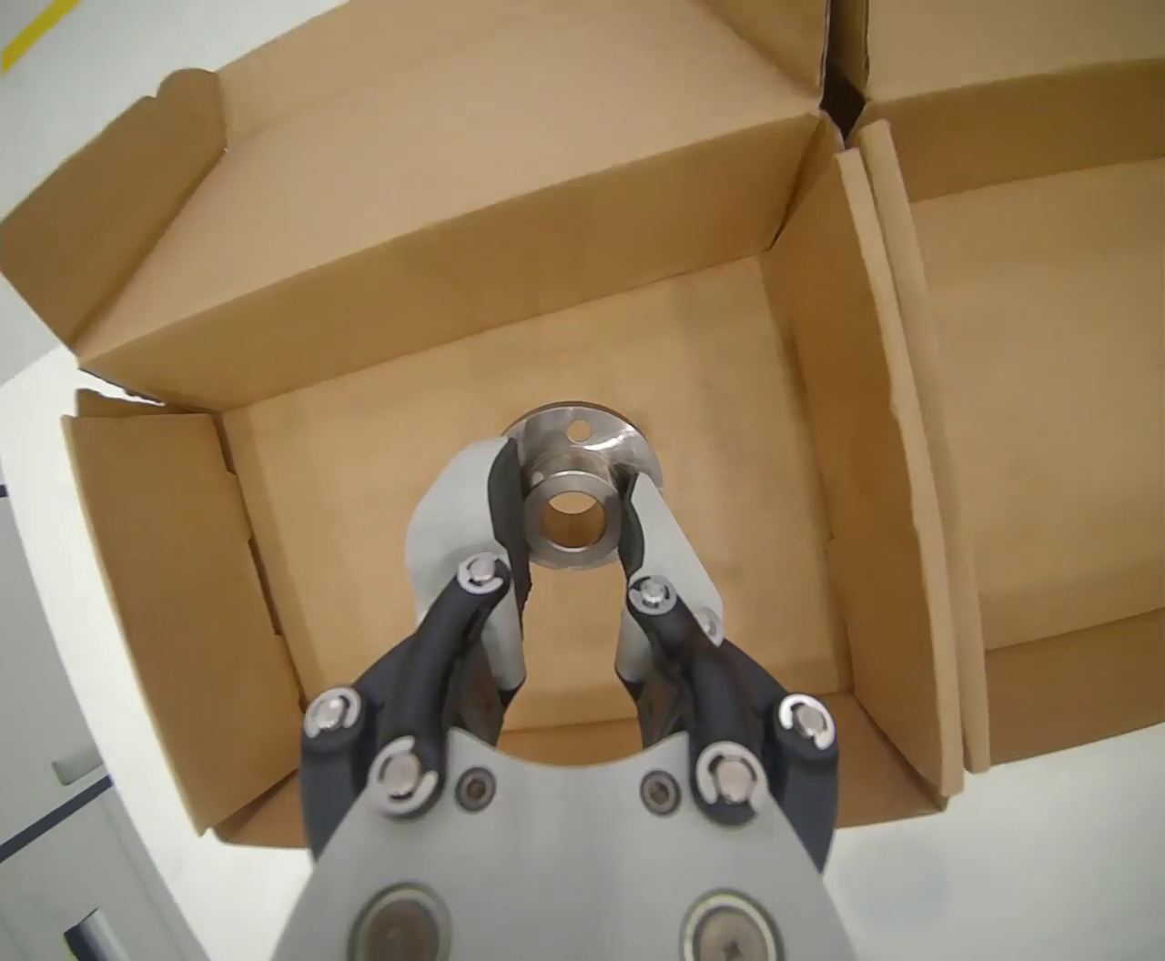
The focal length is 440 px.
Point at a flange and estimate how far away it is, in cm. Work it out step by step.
Location: (580, 455)
Opposite edges: (573, 402), (606, 562)
Size in the image = √((606 − 573)² + (562 − 402)²) = 163 px
Physical size ≈ 5.0 cm
Depth = focal length × physical size / size in the image = 440 × 5.0 / 163 = 13.5 cm
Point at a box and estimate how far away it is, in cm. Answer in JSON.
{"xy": [349, 251], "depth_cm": 15.0}
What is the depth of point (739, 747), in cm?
6.3
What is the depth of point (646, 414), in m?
0.20
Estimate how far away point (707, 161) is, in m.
0.13
